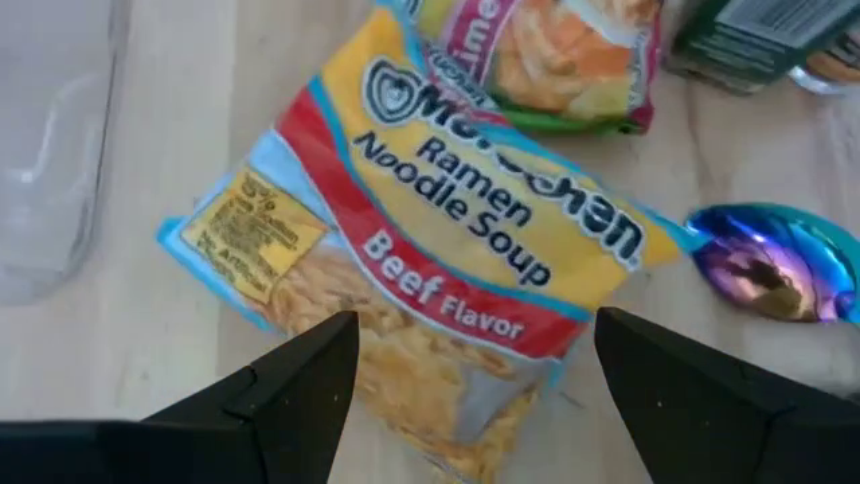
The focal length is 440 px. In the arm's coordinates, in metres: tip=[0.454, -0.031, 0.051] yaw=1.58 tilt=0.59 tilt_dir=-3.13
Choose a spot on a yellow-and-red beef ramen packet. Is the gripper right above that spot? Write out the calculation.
Yellow-and-red beef ramen packet: at (430, 256)
Going straight down, the gripper lands at: (469, 325)
Gap right in the image ≈ -0.011 m
Gap up in the image ≈ 0.019 m
Image right, in the arm's axes = (cos(yaw), sin(yaw)) = (cos(1.58), sin(1.58)) = (-0.009, 1.000)
Image up, in the arm's axes = (-sin(yaw), cos(yaw)) = (-1.000, -0.009)
Move = gap right × image right + gap up × image up = -0.011 × (-0.009, 1.000) + 0.019 × (-1.000, -0.009) = (-0.019, -0.011) m
New position = tip + move = (0.454, -0.031) + (-0.019, -0.011) = (0.435, -0.042) m
Length of the move = √((-0.019)² + (-0.011)²) = 0.022 m
Lined up (within 0.02 m)? 0.022 ≥ 0.02, so no
